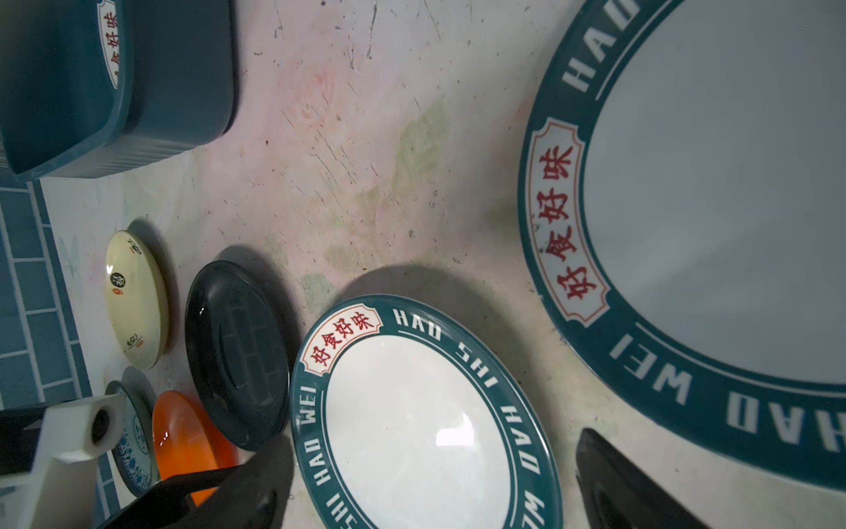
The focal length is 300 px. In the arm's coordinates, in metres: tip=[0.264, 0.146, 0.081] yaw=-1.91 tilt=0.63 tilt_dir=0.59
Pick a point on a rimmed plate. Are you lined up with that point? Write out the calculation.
Rimmed plate: pixel (421, 443)
Where the gripper would land if lowered straight down: (487, 377)
Offset right in the image ≈ -0.046 m
Offset up in the image ≈ -0.056 m
Image right, in the arm's axes = (cos(yaw), sin(yaw)) = (cos(-1.91), sin(-1.91)) = (-0.333, -0.943)
Image up, in the arm's axes = (-sin(yaw), cos(yaw)) = (0.943, -0.333)
Move = offset right × image right + offset up × image up = -0.046 × (-0.333, -0.943) + (-0.056) × (0.943, -0.333) = (-0.037, 0.062) m
Goal = tip + move = (0.264, 0.146) + (-0.037, 0.062) = (0.227, 0.208) m
Length of the move = √((-0.037)² + 0.062²) = 0.072 m
Lined up (within 0.02 m)? 0.072 ≥ 0.02, so no
